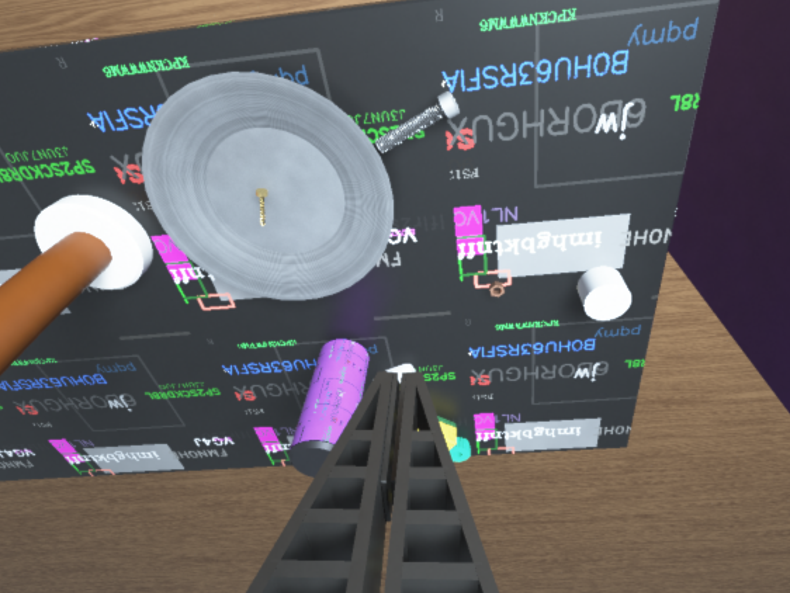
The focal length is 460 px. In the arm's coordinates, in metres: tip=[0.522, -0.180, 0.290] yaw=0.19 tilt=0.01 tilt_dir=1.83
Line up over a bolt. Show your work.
Bolt: pixel (419, 122)
Spot straight below the gripper: (430, 101)
Gap right in the image ≈ -0.008 m
Gap up in the image ≈ -0.013 m
Image right, in the arm's axes = (cos(yaw), sin(yaw)) = (cos(0.19), sin(0.19)) = (0.982, 0.189)
Image up, in the arm's axes = (-sin(yaw), cos(yaw)) = (-0.189, 0.982)
Move = gap right · image right + gap up · image up = -0.008 · (0.982, 0.189) + (-0.013) · (-0.189, 0.982) = (-0.005, -0.014) m
Goal = tip + move = (0.522, -0.180) + (-0.005, -0.014) = (0.517, -0.194) m
Distance to move = √((-0.005)² + (-0.014)²) = 0.015 m
Already lined up (within 0.02 m)? 0.015 < 0.02, so yes
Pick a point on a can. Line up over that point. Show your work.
Can: pixel (328, 403)
Spot straight below the gripper: (430, 101)
Gap right in the image ≈ -0.092 m
Gap up in the image ≈ -0.242 m
Image right, in the arm's axes = (cos(yaw), sin(yaw)) = (cos(0.19), sin(0.19)) = (0.982, 0.189)
Image up, in the arm's axes = (-sin(yaw), cos(yaw)) = (-0.189, 0.982)
Move = gap right · image right + gap up · image up = -0.092 · (0.982, 0.189) + (-0.242) · (-0.189, 0.982) = (-0.045, -0.255) m
Goal = tip + move = (0.522, -0.180) + (-0.045, -0.255) = (0.477, -0.435) m
Distance to move = √((-0.045)² + (-0.255)²) = 0.259 m
Already lined up (within 0.02 m)? 0.259 ≥ 0.02, so no
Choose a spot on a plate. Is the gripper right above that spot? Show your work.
Plate: pixel (283, 158)
Spot straight below the gripper: (430, 101)
Gap right in the image ≈ -0.120 m
Gap up in the image ≈ -0.044 m
Image right, in the arm's axes = (cos(yaw), sin(yaw)) = (cos(0.19), sin(0.19)) = (0.982, 0.189)
Image up, in the arm's axes = (-sin(yaw), cos(yaw)) = (-0.189, 0.982)
Move = gap right · image right + gap up · image up = -0.120 · (0.982, 0.189) + (-0.044) · (-0.189, 0.982) = (-0.110, -0.066) m
Goal = tip + move = (0.522, -0.180) + (-0.110, -0.066) = (0.412, -0.246) m
Distance to move = √((-0.110)² + (-0.066)²) = 0.128 m
Lined up (within 0.02 m)? 0.128 ≥ 0.02, so no
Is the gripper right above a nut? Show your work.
Nut: pixel (496, 285)
Spot straight below the gripper: (430, 101)
Gap right in the image ≈ 0.063 m
Gap up in the image ≈ -0.169 m
Image right, in the arm's axes = (cos(yaw), sin(yaw)) = (cos(0.19), sin(0.19)) = (0.982, 0.189)
Image up, in the arm's axes = (-sin(yaw), cos(yaw)) = (-0.189, 0.982)
Move = gap right · image right + gap up · image up = 0.063 · (0.982, 0.189) + (-0.169) · (-0.189, 0.982) = (0.094, -0.154) m
Goal = tip + move = (0.522, -0.180) + (0.094, -0.154) = (0.616, -0.334) m
Distance to move = √(0.094² + (-0.154)²) = 0.180 m
Lined up (within 0.02 m)? 0.180 ≥ 0.02, so no
